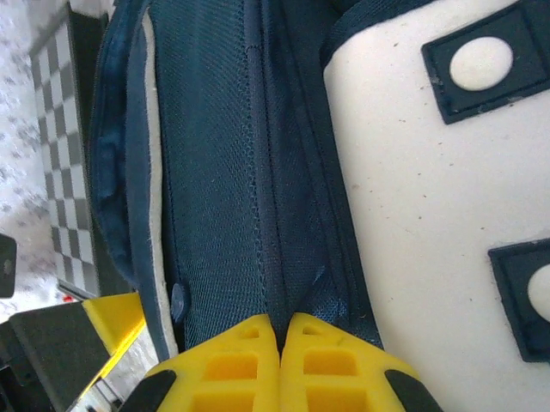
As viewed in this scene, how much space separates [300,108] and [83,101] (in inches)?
14.04

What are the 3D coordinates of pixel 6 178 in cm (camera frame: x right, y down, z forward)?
(-43.3, -4.6, 53.3)

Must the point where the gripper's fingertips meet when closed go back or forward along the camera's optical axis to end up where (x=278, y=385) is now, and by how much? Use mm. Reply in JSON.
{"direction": "back", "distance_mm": 34}

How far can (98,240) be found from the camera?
39.4cm

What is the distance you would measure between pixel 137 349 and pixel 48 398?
287 millimetres

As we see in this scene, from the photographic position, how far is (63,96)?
0.412 metres

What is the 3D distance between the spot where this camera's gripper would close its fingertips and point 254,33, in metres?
0.097

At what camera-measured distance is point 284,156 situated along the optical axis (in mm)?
111

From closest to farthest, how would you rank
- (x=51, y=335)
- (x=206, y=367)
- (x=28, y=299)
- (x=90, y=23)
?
(x=206, y=367)
(x=51, y=335)
(x=90, y=23)
(x=28, y=299)

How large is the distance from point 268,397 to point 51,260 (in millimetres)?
676

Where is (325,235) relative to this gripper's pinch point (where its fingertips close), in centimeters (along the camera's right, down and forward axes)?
(1.6, -2.5, 2.5)

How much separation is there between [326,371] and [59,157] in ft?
1.600

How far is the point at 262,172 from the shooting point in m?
0.107

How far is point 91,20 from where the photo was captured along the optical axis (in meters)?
0.383

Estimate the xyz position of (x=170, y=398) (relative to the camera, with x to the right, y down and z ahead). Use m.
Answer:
(-0.018, 0.032, 0.056)

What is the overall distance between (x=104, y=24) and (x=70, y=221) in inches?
9.79

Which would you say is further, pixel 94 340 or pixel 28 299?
pixel 28 299

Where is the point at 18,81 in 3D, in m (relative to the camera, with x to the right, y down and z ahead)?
(-0.409, -0.198, 0.527)

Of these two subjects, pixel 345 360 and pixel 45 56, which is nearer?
pixel 345 360

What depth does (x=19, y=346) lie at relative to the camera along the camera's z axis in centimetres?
17.5

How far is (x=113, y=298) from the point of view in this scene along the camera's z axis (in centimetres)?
20.2

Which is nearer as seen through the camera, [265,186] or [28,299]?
[265,186]

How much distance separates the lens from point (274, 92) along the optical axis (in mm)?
113

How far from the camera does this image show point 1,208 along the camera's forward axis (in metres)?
0.534

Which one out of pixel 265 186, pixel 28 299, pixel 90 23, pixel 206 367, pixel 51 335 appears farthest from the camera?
pixel 28 299

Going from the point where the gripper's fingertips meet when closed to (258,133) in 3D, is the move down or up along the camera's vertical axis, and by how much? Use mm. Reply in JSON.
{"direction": "up", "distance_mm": 59}

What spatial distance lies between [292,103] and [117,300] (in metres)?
0.163
